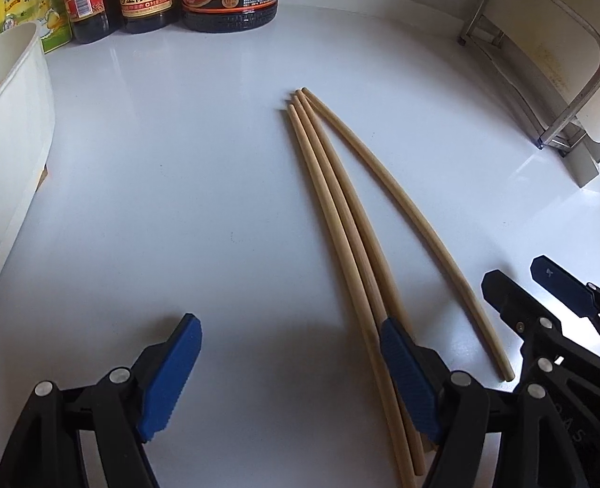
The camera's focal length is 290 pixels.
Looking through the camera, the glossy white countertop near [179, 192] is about 143 mm away.
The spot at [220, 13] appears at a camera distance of 193 mm.
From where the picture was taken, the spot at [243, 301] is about 126 mm away.
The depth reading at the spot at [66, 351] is 100 mm.
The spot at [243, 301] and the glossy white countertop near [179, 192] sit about 68 mm from each other.
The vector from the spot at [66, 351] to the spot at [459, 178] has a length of 263 mm.
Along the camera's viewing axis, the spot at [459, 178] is 181 mm out.
